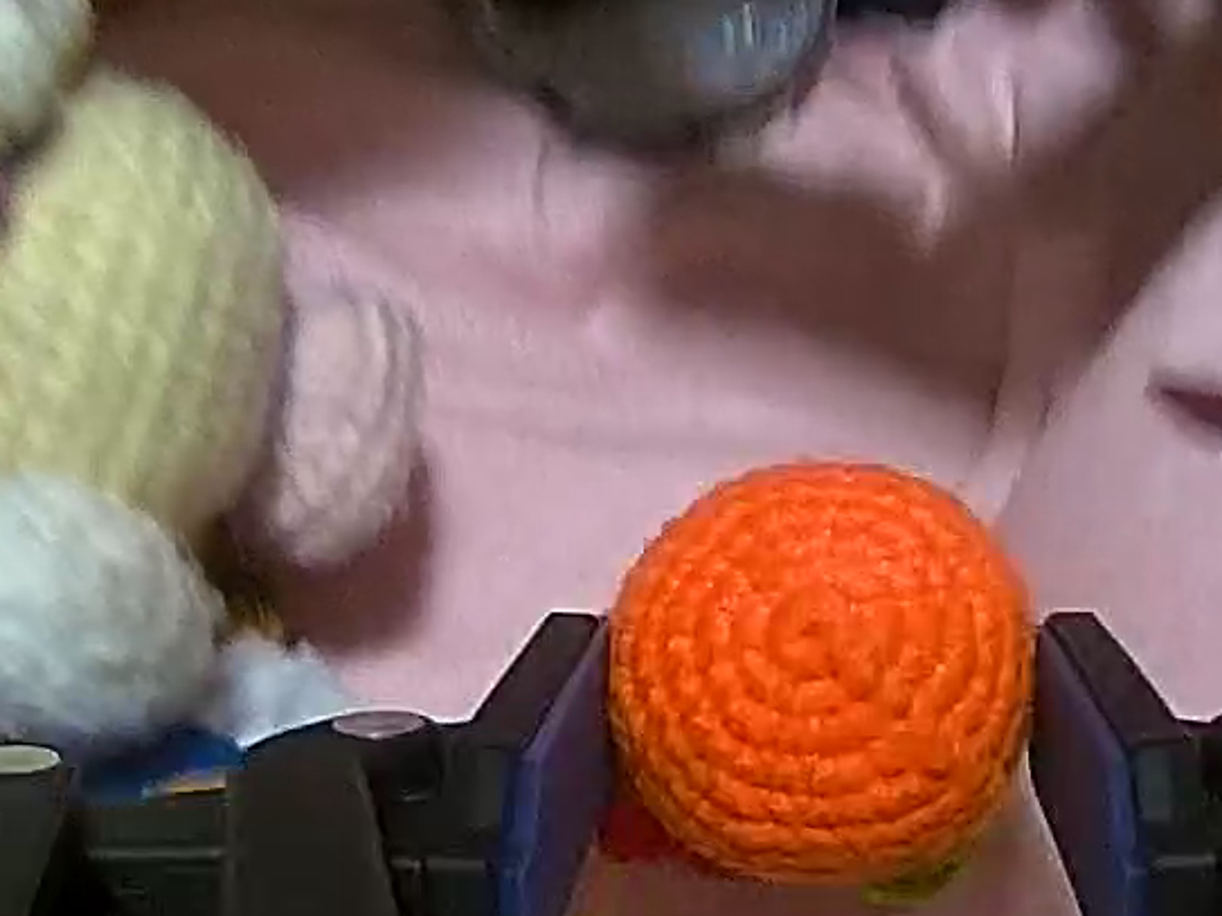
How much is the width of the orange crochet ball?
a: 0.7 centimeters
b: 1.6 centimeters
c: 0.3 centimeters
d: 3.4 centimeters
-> d
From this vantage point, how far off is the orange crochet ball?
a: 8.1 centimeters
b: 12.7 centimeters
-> b
